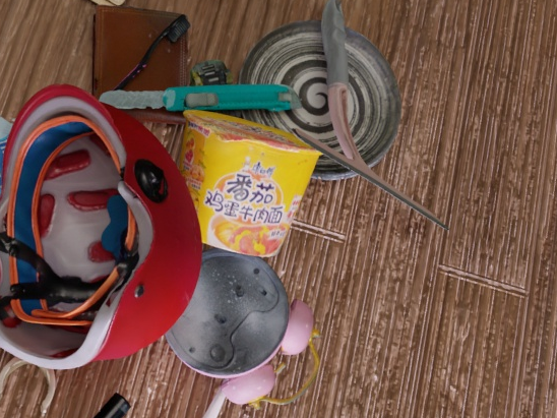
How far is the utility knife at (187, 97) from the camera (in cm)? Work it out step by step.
Opposite edges: (99, 97), (299, 97)
Real size across the line of sight ≈ 19.9 cm
Size in pixels = 299 - 99 = 200 px
Focal length ≈ 930 px
Depth = focal length * real size / size in pixels = 930 * 19.9 / 200 = 92.5 cm
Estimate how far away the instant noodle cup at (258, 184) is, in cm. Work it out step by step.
Opposite edges: (250, 121), (250, 256)
Real size across the line of sight ≈ 12.7 cm
Size in pixels = 256 - 121 = 135 px
Depth = focal length * real size / size in pixels = 930 * 12.7 / 135 = 87.5 cm
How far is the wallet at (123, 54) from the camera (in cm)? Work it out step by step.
Opposite edges: (140, 8), (140, 120)
Real size across the line of sight ≈ 11.6 cm
Size in pixels = 120 - 8 = 112 px
Depth = focal length * real size / size in pixels = 930 * 11.6 / 112 = 96.3 cm
